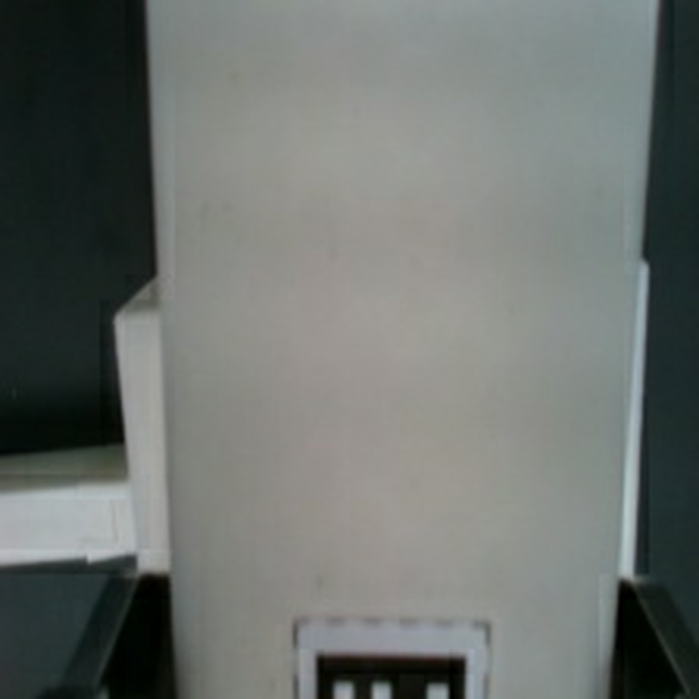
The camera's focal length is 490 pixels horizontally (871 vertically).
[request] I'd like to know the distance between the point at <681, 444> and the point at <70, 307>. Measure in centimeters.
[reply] It's about 31.5cm.
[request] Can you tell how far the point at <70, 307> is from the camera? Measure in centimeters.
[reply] About 24.8cm.
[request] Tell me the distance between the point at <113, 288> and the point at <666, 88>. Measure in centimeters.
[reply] 27.3cm or so.
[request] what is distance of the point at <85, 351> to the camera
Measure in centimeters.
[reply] About 25.1cm.
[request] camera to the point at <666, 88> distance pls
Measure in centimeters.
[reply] The camera is 23.4cm from the point at <666, 88>.
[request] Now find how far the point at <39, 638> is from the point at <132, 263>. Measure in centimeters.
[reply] roughly 13.4cm
